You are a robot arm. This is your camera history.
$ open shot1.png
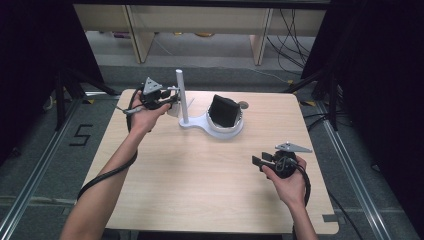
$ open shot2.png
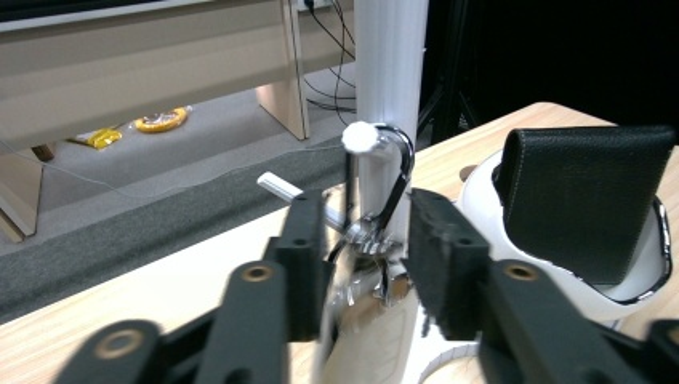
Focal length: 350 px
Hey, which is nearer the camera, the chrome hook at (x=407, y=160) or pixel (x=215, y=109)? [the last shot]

Should be the chrome hook at (x=407, y=160).

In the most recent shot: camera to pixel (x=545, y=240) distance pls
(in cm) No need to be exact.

Estimated at 23 cm.

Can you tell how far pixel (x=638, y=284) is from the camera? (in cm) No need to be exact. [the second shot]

Depth: 22 cm.

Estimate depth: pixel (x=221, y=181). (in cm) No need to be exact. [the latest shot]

Approximately 149 cm.

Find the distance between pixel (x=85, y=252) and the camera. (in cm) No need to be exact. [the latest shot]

Pixel (x=85, y=252) sits about 120 cm away.

